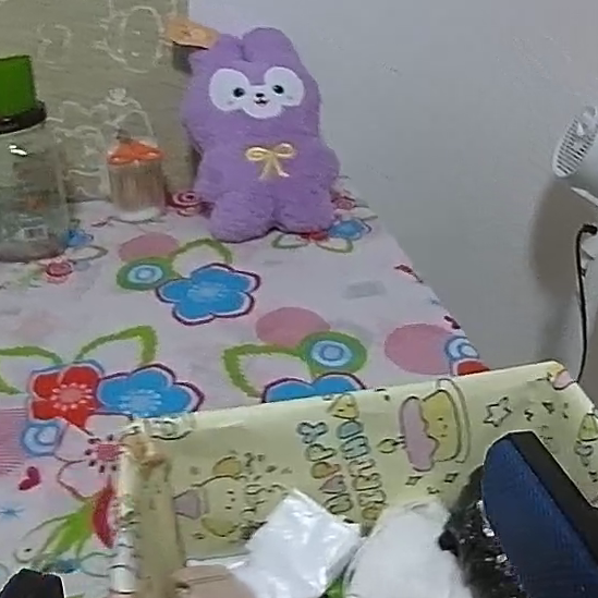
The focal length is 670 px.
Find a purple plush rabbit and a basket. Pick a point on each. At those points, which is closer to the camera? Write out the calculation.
Purple plush rabbit: at (266, 169), depth ≈ 61.0 cm
Basket: at (199, 479), depth ≈ 27.0 cm
Comparison: 27.0 < 61.0
Closer to the camera: basket
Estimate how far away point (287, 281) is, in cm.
55.6
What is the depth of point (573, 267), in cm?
87.7
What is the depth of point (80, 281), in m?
0.58
